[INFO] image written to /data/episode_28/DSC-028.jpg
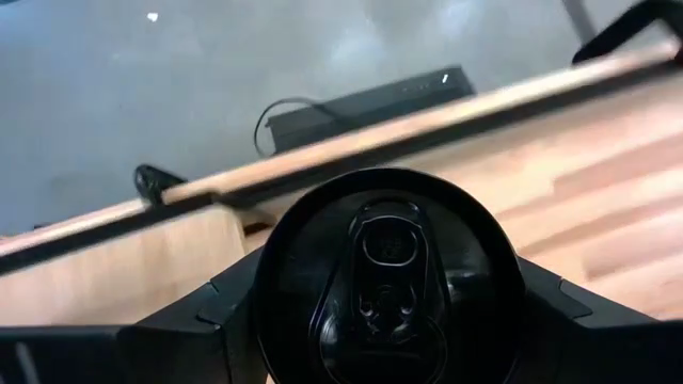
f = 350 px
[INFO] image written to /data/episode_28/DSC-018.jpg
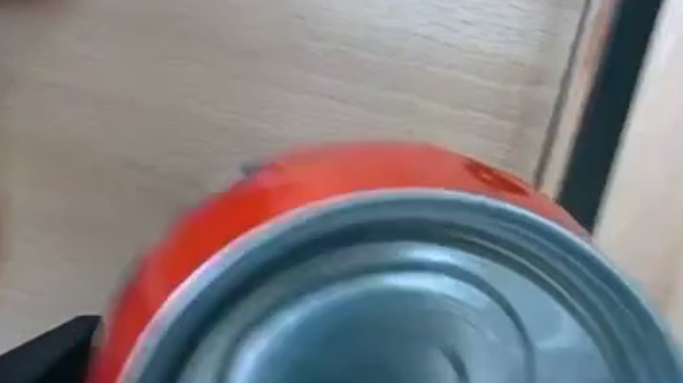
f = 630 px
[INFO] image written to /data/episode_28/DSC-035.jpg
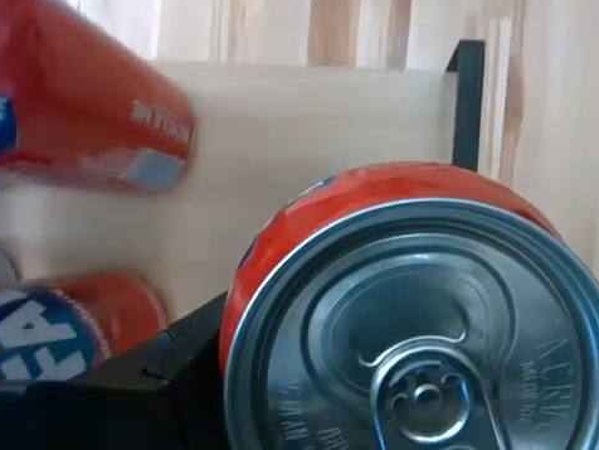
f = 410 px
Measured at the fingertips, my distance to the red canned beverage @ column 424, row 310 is 0.040 m.
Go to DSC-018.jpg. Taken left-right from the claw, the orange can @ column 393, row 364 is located 0.004 m to the right.
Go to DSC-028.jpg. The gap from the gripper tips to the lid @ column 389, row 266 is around 0.039 m.
